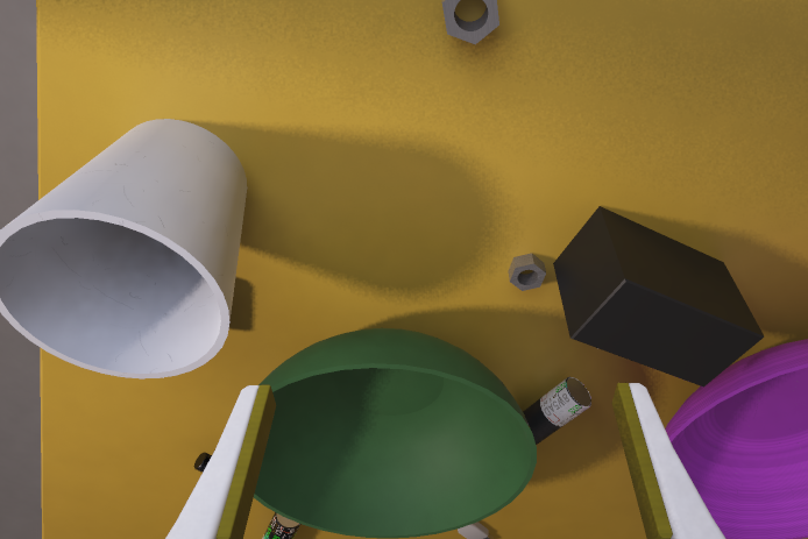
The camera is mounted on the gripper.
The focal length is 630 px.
[request] L/R offset to the USB stick from the tips?
[reply] right: 0.025 metres
[request] What's the straight-line gap from fingertip to the bowl at pixel (391, 437)?
[reply] 0.293 metres
[request] How much further along its pointing direction must the tool tip go to reach the level of the battery at pixel (557, 408)?
[reply] 0.154 metres
[request] How far forward must the end effector still travel before its fingertips come level with the USB stick?
[reply] 0.166 metres
[request] depth from camera for the nut at pixel (474, 27)
[reply] 0.231 metres
[request] Determine the axial distance between the fingertips and the cup.
[reply] 0.129 metres
[request] Test item: indicate whether the nut at pixel (474, 27) is located left or right of the gripper.
[reply] right
